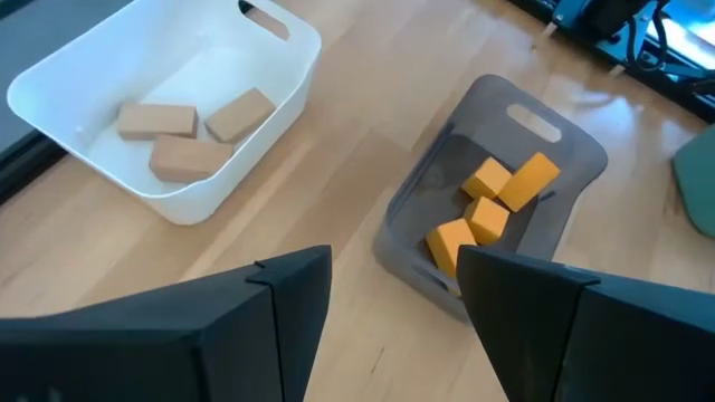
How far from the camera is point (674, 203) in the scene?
435 mm

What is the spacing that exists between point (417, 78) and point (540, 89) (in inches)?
6.71

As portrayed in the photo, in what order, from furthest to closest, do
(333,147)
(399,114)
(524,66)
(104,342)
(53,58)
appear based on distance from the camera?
(524,66) > (399,114) > (333,147) > (53,58) > (104,342)

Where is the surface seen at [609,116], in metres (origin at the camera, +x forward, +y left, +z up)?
(0.476, -0.331, 0.117)

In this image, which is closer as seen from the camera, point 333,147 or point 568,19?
point 333,147

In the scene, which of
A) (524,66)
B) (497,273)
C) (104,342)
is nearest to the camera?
(104,342)

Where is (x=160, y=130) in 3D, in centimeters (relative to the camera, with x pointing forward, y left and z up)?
(31.8, 17.7, 6.6)

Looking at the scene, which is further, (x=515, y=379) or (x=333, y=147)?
(x=333, y=147)

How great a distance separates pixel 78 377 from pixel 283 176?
12.32 inches

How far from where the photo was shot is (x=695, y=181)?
428 mm

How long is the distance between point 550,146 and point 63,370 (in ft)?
1.30

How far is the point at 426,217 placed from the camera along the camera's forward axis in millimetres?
356

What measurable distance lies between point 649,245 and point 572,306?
1.464 ft

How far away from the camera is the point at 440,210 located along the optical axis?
0.36 metres

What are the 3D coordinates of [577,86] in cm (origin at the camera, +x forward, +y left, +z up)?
(48.8, -29.5, 16.1)

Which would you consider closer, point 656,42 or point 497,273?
point 497,273

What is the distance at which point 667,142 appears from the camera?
479 millimetres

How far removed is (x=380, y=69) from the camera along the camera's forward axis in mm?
429

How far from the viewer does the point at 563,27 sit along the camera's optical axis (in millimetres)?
495

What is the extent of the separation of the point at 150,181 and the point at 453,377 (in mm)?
308

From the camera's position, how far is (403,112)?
0.41 m

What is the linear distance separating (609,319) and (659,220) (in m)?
0.48

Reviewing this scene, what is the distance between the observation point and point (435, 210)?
36.2 cm
